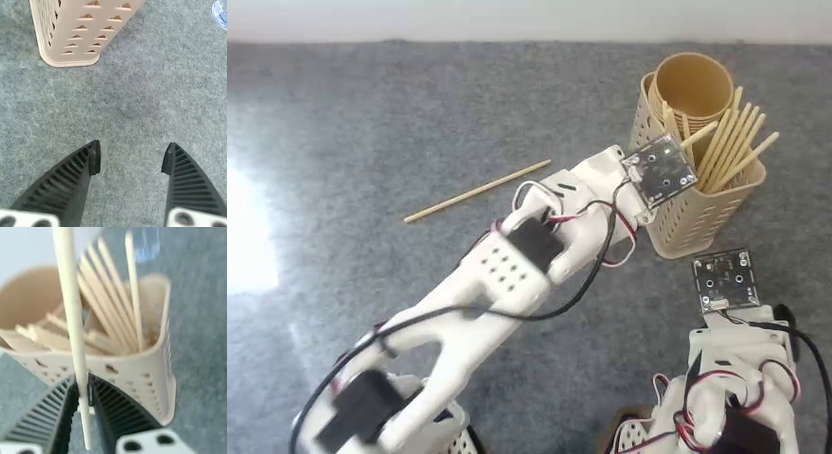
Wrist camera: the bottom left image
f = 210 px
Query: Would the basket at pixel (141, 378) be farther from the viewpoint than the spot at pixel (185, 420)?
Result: Nope
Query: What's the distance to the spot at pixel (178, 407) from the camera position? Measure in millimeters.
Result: About 263 millimeters
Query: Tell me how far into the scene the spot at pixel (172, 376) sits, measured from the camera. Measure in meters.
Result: About 0.28 meters
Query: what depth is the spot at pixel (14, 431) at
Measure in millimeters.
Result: About 80 millimeters
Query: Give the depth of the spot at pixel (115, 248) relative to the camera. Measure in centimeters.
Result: About 51 centimeters
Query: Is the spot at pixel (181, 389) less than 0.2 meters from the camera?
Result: Nope
